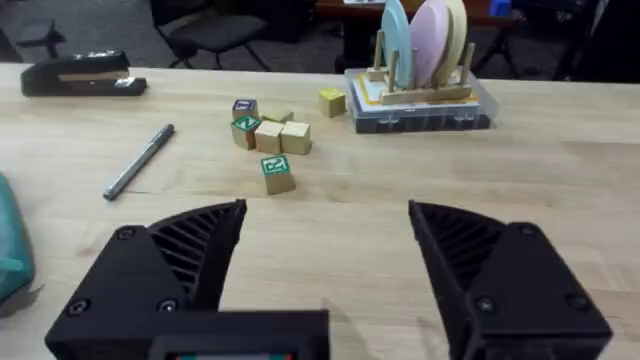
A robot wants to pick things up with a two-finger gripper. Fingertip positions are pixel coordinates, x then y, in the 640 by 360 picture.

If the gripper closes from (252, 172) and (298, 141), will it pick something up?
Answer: No

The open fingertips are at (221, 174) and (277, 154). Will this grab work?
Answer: No

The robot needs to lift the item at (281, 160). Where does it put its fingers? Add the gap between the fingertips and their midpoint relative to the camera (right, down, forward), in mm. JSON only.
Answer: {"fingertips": [[254, 184], [301, 175]], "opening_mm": 54, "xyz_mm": [-53, 6, 418]}

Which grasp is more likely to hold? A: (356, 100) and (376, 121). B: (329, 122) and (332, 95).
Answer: B

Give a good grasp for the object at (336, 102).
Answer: [[312, 98], [341, 120]]

